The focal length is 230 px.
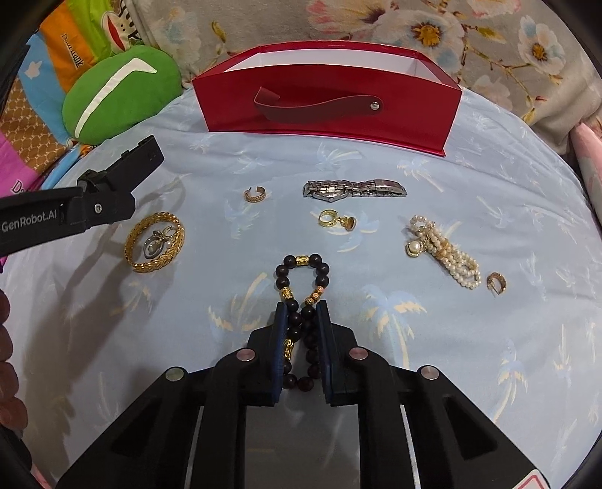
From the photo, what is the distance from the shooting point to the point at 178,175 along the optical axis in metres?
0.224

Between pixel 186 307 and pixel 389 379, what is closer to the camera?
pixel 389 379

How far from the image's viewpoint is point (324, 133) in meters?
0.253

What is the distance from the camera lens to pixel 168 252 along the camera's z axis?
15.3 cm

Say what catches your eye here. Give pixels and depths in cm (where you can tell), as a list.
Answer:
- black bead bracelet (303,285)
- small gold hoop (496,282)
- silver watch (353,187): 18.7 cm
- gold ring (256,195)
- pearl bracelet (444,252)
- red box (327,109): 20.9 cm

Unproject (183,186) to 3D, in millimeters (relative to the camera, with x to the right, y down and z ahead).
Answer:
(-121, -67, 209)

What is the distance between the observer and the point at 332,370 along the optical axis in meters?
0.072

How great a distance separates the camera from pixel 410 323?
0.398 feet

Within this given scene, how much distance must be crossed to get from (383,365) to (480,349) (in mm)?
92

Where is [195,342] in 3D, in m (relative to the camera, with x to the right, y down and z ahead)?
(-0.062, 0.052, 0.119)

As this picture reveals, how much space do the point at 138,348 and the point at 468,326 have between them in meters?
0.212

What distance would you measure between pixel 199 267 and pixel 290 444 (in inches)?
4.89

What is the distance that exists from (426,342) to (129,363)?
0.605 feet

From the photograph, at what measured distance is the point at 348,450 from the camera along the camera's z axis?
0.267 feet

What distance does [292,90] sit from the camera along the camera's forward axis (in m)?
0.215

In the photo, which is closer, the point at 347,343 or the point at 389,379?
the point at 389,379

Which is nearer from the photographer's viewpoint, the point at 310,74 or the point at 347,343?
the point at 347,343

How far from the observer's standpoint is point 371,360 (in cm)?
7.3
